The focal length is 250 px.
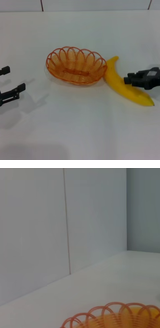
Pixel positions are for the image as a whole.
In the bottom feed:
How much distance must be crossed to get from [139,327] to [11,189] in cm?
36.4

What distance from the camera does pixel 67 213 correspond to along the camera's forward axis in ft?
2.26

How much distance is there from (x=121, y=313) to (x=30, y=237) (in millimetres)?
280

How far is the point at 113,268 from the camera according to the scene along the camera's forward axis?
78.1 cm

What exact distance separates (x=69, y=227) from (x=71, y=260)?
0.314ft

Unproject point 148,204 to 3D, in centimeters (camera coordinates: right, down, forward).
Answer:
(24.7, -15.6, 94.9)

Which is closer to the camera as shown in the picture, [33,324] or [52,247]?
[33,324]

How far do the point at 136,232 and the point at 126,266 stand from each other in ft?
0.80

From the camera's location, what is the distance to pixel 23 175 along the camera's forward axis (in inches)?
21.70

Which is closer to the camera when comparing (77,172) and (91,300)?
(91,300)

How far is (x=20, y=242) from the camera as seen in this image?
1.846ft

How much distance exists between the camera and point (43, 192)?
60.4 centimetres

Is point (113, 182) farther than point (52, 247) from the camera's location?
Yes

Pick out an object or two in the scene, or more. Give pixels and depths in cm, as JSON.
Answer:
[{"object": "pale panelled wall", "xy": [11, 236], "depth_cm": 53.9}]

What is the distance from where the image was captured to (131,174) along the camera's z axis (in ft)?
3.14

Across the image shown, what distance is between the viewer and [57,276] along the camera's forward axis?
2.235 ft

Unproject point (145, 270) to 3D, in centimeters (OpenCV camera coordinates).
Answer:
(18.8, 6.5, 75.4)

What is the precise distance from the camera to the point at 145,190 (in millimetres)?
945
